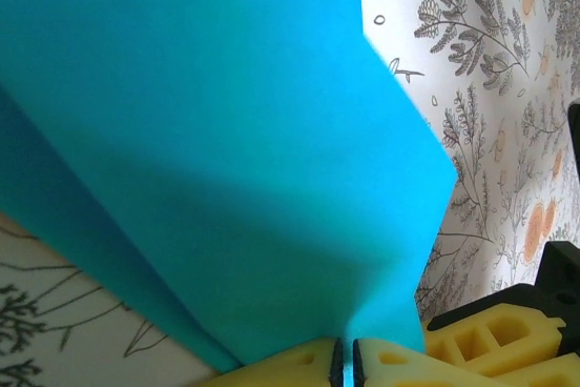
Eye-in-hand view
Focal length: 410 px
the paper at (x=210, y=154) horizontal side vs hand: left
Image-frame vertical shift to point the jaws at the paper: up
